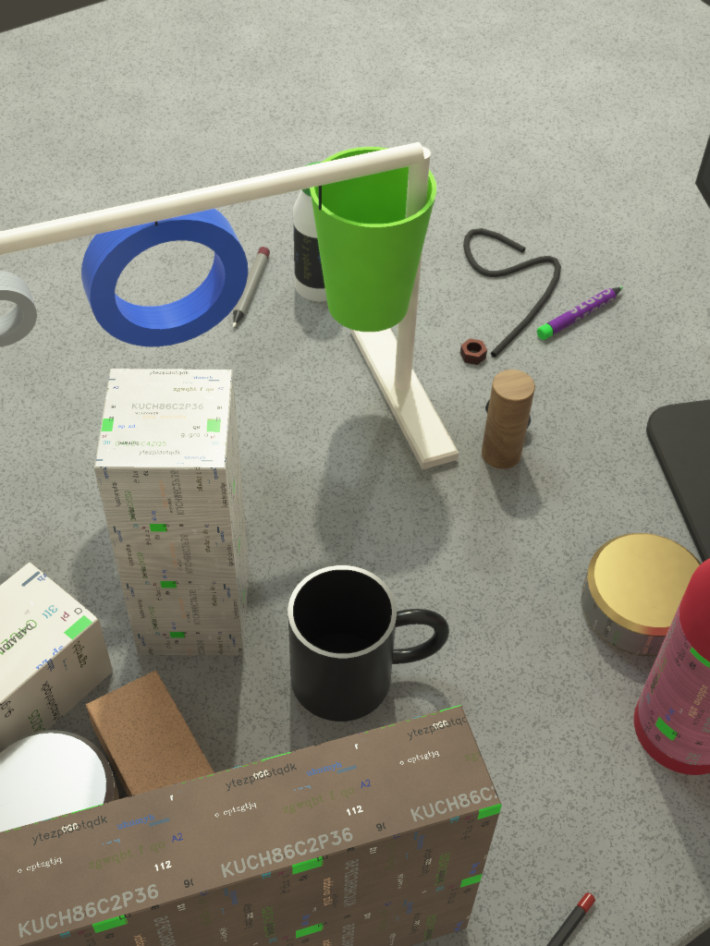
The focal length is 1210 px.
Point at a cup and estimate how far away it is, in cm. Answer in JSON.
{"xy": [366, 252], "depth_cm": 81.7}
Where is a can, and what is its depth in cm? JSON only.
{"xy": [636, 589], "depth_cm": 83.2}
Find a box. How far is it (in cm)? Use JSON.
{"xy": [176, 508], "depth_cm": 70.1}
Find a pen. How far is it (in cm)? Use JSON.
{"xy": [250, 285], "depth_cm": 105.0}
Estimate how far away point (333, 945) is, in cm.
66.8
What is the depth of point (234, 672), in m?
0.825
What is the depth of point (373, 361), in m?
0.993
